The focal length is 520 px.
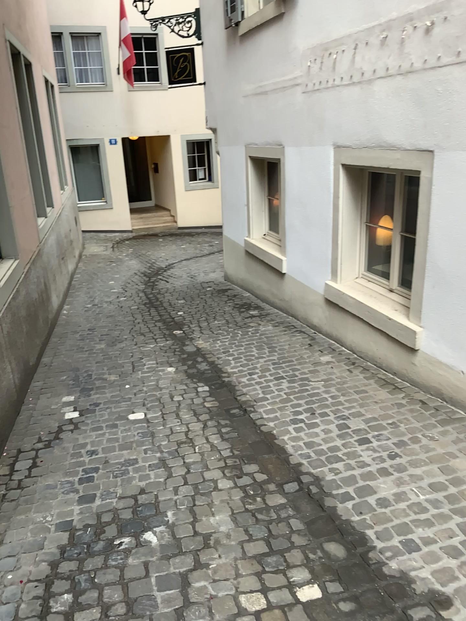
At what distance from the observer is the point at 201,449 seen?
3078 mm

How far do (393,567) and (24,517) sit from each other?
1705mm

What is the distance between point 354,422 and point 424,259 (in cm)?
115

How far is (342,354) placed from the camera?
4441mm

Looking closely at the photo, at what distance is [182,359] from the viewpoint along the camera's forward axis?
4605 mm

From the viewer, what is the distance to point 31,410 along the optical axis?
12.3 ft

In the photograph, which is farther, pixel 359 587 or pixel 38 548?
pixel 38 548

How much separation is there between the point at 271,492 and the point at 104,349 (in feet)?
9.04

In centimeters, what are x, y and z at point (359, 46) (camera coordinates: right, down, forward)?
(95, -192, 387)

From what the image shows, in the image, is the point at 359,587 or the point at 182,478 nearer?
the point at 359,587

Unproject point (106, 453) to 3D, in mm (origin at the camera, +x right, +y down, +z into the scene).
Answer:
(-743, 891, 3080)

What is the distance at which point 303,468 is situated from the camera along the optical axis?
280cm

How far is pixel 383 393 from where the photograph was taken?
360 cm

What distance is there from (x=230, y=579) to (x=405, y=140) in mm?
2857

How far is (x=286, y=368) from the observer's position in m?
4.23

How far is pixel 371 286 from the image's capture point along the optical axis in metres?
4.43

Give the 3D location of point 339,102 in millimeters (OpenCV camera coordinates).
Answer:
(883, -1654, 4250)

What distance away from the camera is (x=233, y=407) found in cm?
361

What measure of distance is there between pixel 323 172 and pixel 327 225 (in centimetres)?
48

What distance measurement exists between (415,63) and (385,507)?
8.67 feet

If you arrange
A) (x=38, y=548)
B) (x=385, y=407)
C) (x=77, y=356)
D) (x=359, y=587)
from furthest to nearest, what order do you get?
1. (x=77, y=356)
2. (x=385, y=407)
3. (x=38, y=548)
4. (x=359, y=587)

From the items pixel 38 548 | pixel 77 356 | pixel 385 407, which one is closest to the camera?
pixel 38 548
